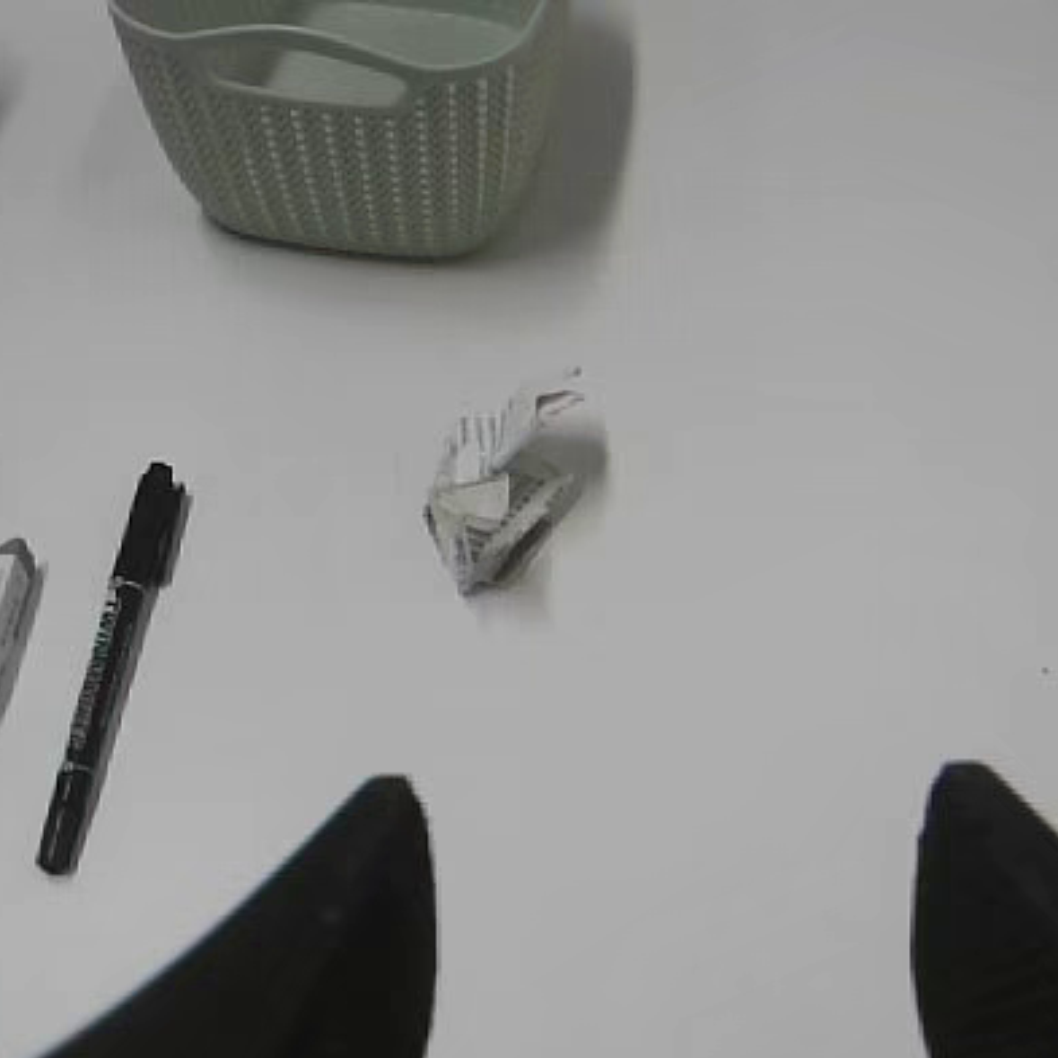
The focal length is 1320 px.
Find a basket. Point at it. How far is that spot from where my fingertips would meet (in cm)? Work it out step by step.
Where the fingertips would meet: at (684, 873), depth ≈ 12.1 cm
Basket: at (372, 127), depth ≈ 44.8 cm
Forward = object depth − fingertip depth = 44.8 − 12.1 = 32.7 cm
Right of the fingertips ≈ -10.8 cm
Down from the fingertips ≈ -18.3 cm
Total distance = √(forward² + right² + down²) = √(32.7² + (-10.8)² + (-18.3)²) = 39.0 cm
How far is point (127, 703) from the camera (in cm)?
38.1
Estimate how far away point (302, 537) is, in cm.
42.3
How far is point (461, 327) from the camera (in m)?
0.49
